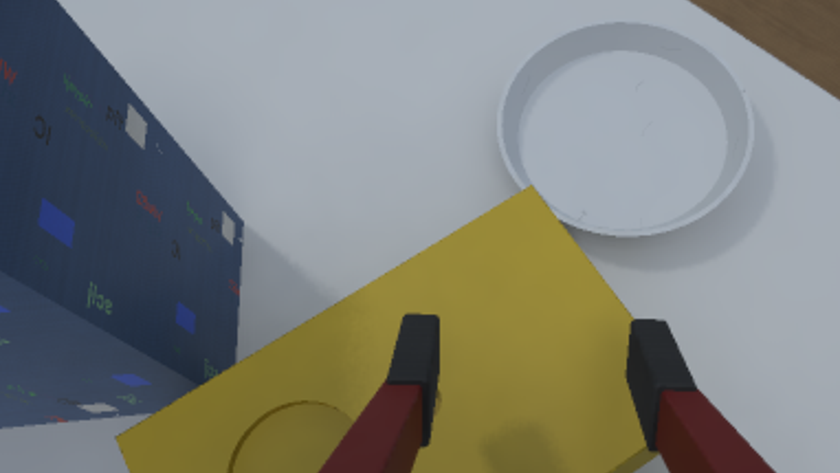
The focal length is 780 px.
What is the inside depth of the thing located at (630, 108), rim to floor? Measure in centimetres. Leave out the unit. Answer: 0.9
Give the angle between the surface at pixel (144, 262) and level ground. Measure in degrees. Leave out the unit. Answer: 90
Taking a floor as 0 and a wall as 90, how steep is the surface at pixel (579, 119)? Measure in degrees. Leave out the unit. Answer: 0
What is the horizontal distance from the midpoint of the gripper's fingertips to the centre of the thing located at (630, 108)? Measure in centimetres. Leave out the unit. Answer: 9.1
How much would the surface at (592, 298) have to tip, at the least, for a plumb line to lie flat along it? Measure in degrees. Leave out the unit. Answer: 90
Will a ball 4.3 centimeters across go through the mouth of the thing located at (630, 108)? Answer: Yes.
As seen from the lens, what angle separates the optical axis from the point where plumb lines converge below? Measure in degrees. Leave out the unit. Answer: 26
